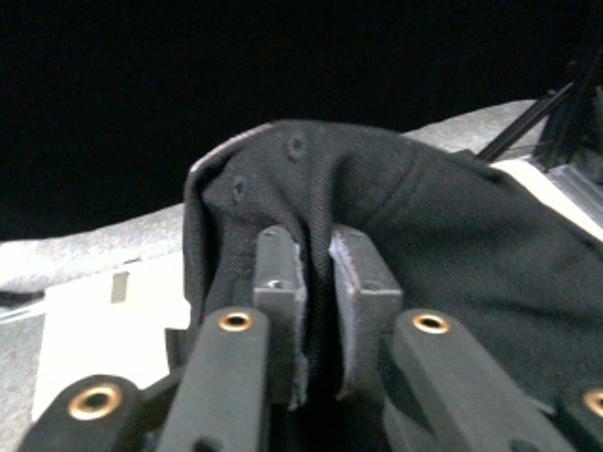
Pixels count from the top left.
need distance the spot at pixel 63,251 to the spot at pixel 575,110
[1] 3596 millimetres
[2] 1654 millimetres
2
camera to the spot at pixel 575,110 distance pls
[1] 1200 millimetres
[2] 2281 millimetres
1
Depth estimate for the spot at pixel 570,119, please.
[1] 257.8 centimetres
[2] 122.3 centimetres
2
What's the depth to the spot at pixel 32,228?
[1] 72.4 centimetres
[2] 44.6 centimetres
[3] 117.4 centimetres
3
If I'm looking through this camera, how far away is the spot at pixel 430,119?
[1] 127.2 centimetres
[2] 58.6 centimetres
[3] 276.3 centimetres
1
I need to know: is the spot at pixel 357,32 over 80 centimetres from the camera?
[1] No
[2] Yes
2
